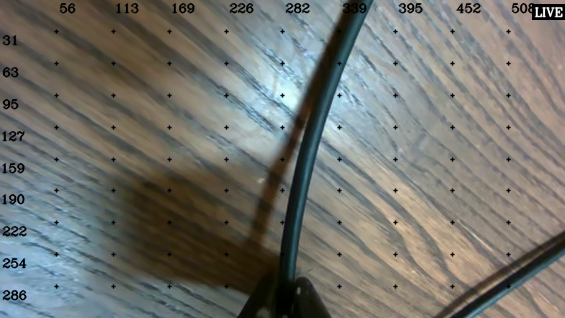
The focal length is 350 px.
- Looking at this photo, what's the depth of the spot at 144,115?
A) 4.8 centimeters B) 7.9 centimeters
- B
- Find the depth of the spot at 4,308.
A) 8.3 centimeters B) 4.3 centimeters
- A
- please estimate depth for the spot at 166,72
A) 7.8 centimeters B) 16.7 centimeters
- A
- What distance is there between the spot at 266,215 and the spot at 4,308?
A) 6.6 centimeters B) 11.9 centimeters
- A
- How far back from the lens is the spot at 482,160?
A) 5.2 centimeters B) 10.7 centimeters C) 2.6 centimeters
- B
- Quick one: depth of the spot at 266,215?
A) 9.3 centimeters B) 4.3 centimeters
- A
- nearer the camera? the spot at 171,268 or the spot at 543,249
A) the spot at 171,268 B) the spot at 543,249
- A
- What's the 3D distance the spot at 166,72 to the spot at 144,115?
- 1.1 centimeters
